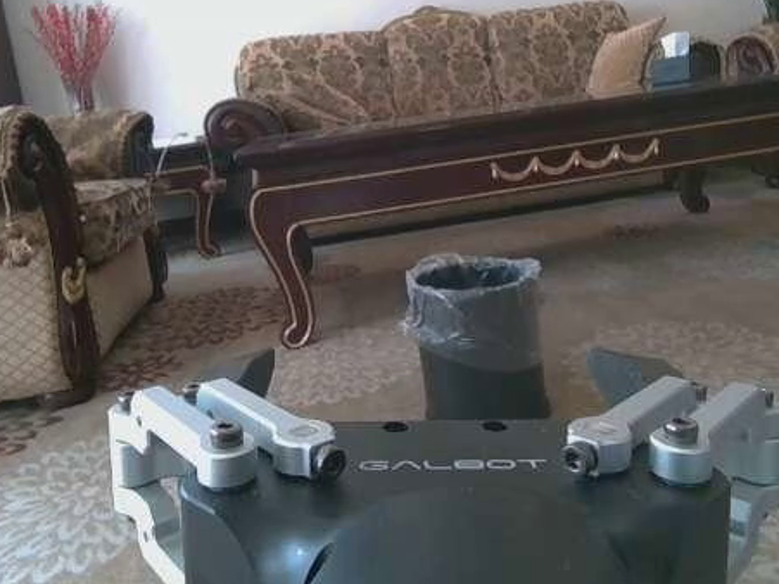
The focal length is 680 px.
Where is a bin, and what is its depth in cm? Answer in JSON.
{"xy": [477, 336], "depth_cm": 110.0}
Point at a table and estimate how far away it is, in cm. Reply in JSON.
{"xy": [565, 137], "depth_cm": 172.3}
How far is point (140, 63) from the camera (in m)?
3.58
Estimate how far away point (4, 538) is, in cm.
103.6
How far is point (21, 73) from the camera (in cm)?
350.6
